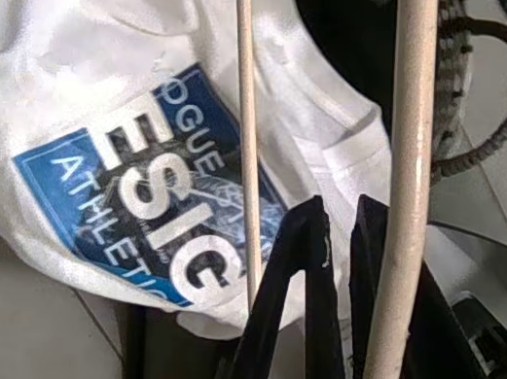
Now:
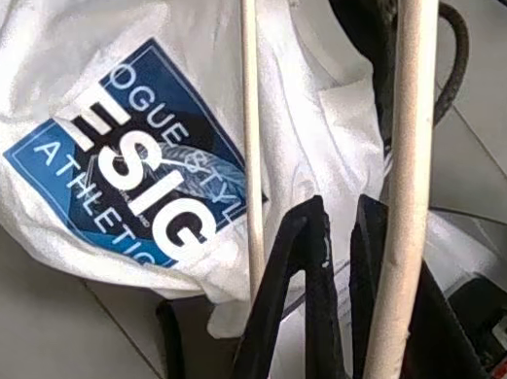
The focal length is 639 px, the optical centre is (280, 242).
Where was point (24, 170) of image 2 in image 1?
[34, 180]
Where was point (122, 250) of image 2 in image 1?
[132, 281]
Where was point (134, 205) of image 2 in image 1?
[154, 237]
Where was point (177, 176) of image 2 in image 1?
[205, 209]
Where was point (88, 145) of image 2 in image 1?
[114, 164]
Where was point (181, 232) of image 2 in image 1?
[202, 273]
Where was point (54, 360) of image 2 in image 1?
[1, 325]
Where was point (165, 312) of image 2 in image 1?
hidden
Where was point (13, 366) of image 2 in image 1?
out of view
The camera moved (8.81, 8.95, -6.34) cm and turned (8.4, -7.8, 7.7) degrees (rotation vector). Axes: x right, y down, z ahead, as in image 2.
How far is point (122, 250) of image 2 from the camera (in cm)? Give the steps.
Match in image 1: (132, 281)
Lens distortion: small
With the camera's turn undone = (132, 281) rotated by (-8.4, 7.8, -7.7) degrees = (232, 388)
Shift in y = 388 - 250 = 138 px
Pixels from centre = 388 - 242 = 146 px
Depth = (focal length × move down - pixels from centre × move ahead) / shift = (639 × 8.95 - 146 × (-6.34)) / 138 = (5719.05 - (-925.64)) / 138 = 6644.69 / 138 = 48.1 cm
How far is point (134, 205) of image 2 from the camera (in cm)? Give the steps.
Match in image 1: (154, 237)
Lens distortion: small
With the camera's turn undone = (154, 237) rotated by (-8.4, 7.8, -7.7) degrees = (248, 341)
Shift in y = 341 - 205 = 136 px
Pixels from centre = 341 - 242 = 99 px
Depth = (focal length × move down - pixels from centre × move ahead) / shift = (639 × 8.95 - 99 × (-6.34)) / 136 = (5719.05 - (-627.66)) / 136 = 6346.71 / 136 = 46.7 cm
